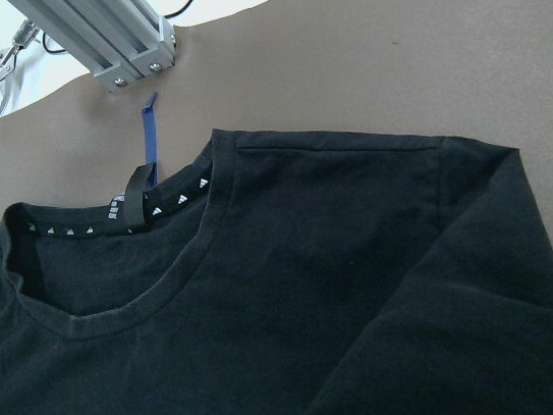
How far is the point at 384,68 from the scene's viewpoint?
0.983ft

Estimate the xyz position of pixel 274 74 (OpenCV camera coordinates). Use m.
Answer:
(-0.002, -0.092, 0.329)

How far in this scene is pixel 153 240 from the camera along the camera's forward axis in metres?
0.315

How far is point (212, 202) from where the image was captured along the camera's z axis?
0.995 ft

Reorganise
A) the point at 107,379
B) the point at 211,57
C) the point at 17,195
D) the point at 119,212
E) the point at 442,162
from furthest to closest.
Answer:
the point at 17,195 → the point at 211,57 → the point at 119,212 → the point at 107,379 → the point at 442,162

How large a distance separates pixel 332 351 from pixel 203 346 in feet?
0.257

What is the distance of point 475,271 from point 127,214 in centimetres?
21.9

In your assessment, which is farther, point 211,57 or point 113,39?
point 211,57

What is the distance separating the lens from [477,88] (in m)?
0.274

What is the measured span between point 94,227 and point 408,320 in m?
0.229

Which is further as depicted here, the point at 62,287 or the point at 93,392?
the point at 62,287

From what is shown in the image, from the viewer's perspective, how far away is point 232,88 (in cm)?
33.9

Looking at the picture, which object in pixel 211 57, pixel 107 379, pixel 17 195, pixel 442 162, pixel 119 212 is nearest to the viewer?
pixel 442 162

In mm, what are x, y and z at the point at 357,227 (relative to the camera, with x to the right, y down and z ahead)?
(45, 11, 265)

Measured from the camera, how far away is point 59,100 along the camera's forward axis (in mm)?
405

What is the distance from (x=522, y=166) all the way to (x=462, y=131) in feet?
0.128

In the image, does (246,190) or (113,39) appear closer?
(246,190)

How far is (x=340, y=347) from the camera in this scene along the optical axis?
24.6 centimetres

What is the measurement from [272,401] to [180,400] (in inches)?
2.26

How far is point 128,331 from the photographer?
295mm

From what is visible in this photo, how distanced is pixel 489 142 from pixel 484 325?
0.103 metres

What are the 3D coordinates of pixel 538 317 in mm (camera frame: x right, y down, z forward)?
(114, 48, 209)

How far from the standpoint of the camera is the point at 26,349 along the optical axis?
0.322 metres
